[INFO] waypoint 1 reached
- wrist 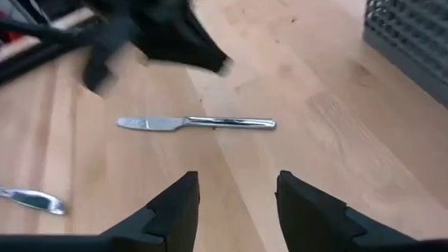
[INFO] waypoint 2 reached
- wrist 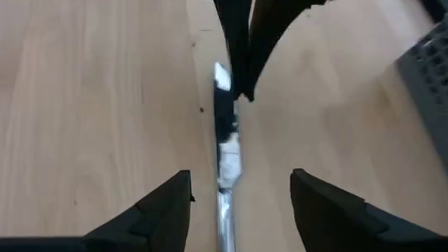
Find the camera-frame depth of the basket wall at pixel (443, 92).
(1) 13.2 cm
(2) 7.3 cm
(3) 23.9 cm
3
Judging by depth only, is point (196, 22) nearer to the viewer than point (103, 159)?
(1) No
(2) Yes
1
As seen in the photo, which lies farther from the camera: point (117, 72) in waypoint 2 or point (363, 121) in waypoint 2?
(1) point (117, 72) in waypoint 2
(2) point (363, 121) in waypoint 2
2
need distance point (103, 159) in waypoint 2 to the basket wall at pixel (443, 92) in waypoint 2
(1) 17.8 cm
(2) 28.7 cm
2
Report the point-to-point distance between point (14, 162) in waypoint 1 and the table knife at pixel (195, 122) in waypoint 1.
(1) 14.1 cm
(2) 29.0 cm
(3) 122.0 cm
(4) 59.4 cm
2
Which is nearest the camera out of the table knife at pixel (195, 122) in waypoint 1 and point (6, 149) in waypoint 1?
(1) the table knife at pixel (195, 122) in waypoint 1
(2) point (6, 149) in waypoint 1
1
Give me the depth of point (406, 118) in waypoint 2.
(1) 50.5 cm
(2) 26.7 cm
2
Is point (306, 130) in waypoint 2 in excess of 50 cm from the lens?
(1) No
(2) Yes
1
